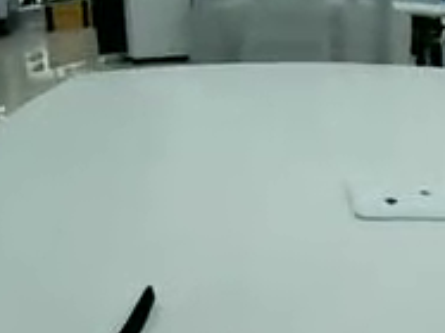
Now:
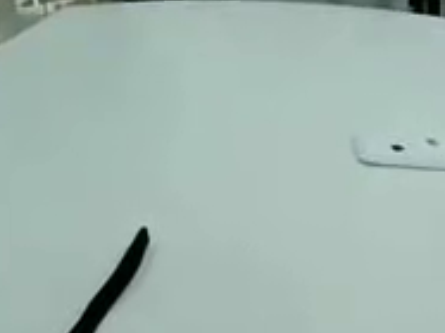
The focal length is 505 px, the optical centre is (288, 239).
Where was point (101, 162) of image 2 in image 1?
[110, 226]
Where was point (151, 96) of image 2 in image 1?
[157, 161]
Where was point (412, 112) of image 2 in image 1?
[408, 163]
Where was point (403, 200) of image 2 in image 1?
[397, 251]
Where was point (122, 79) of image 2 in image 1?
[130, 145]
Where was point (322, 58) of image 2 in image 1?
[321, 116]
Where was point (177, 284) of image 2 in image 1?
out of view
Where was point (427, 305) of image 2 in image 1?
out of view
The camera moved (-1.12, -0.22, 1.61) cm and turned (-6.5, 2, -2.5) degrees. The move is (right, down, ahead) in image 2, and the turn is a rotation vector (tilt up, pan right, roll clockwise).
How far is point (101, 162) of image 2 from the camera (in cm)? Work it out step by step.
Same point in image 1: (110, 226)
Lens distortion: too large to triangulate
Depth ~ 32.0 cm
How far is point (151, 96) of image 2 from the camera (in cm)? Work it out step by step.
Same point in image 1: (157, 161)
Lens distortion: too large to triangulate
Depth ~ 42.0 cm
